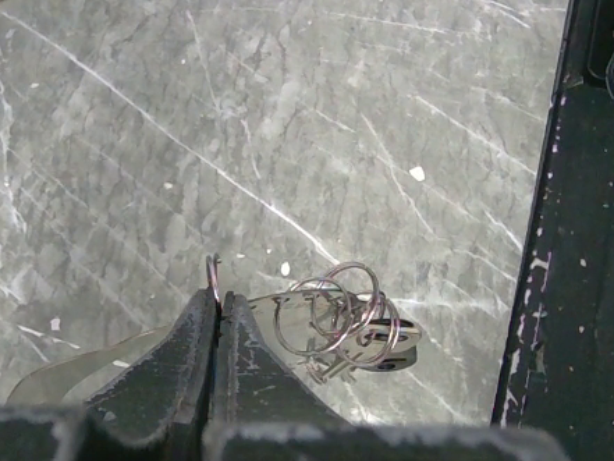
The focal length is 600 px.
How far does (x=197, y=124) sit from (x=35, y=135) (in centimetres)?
11.2

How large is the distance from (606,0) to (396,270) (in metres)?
0.250

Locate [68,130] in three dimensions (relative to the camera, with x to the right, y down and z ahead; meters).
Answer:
(-0.163, -0.069, 0.399)

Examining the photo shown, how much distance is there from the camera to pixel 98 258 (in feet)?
1.194

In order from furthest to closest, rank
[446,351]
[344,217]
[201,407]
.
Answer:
1. [344,217]
2. [446,351]
3. [201,407]

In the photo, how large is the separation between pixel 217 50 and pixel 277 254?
0.161 meters

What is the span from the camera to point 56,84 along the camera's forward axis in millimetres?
413

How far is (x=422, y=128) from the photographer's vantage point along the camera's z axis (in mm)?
407

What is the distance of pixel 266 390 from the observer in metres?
0.085

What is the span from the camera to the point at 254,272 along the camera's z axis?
365mm

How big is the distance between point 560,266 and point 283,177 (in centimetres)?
17.5

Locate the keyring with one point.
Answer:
(213, 268)

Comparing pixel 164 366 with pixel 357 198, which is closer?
pixel 164 366

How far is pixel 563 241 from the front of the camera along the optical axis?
1.237 ft

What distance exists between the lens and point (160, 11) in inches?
17.33

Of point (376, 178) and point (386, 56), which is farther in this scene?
point (386, 56)

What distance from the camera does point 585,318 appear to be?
1.177 ft

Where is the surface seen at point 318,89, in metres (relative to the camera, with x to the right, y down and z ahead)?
(0.007, -0.097, 0.416)
